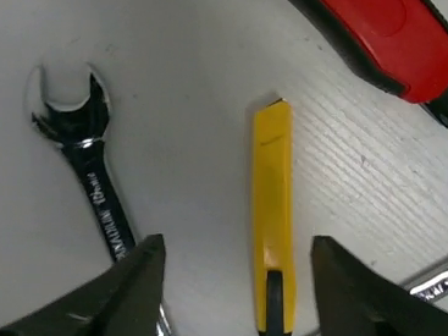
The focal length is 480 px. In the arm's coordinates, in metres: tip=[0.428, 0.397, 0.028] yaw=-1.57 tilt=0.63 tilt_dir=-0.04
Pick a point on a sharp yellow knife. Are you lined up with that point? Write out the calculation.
Sharp yellow knife: pixel (274, 273)
Spot straight below the gripper: (234, 209)
Offset right in the image ≈ 0.014 m
Offset up in the image ≈ -0.023 m
Image right, in the arm's axes = (cos(yaw), sin(yaw)) = (cos(-1.57), sin(-1.57)) = (0.001, -1.000)
Image up, in the arm's axes = (-sin(yaw), cos(yaw)) = (1.000, 0.001)
Move = offset right · image right + offset up · image up = 0.014 · (0.001, -1.000) + (-0.023) · (1.000, 0.001) = (-0.023, -0.014) m
Target = tip + move = (0.428, 0.397) + (-0.023, -0.014) = (0.405, 0.383) m
Length of the move = √((-0.023)² + (-0.014)²) = 0.027 m
Lined up (within 0.02 m)? 0.027 ≥ 0.02, so no
